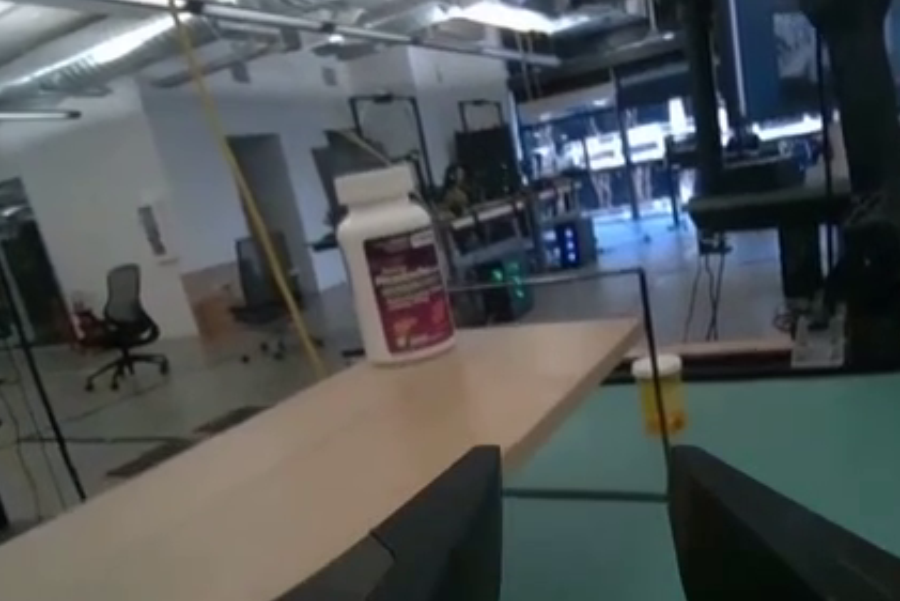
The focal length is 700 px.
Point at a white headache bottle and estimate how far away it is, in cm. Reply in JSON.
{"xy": [385, 236], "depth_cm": 45.8}
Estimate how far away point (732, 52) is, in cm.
129.6
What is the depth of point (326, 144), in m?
4.849
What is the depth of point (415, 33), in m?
4.823
